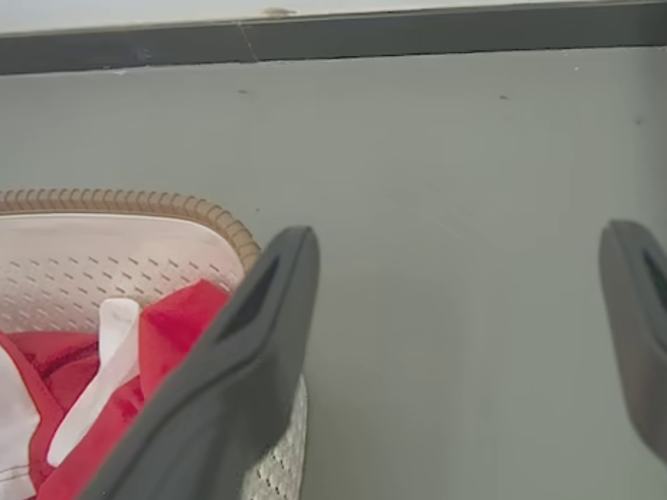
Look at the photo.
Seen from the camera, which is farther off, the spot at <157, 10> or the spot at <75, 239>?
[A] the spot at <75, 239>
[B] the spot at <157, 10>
B
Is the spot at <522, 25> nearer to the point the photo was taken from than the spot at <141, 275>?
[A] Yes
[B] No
B
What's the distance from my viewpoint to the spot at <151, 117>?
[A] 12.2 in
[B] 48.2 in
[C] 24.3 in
C
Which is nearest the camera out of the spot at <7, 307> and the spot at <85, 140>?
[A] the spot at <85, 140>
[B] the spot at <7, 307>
B
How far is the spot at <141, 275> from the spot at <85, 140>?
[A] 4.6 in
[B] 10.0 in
B
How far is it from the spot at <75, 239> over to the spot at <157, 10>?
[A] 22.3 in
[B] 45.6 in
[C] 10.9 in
C
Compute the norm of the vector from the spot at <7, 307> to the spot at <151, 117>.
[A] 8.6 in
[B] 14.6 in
A
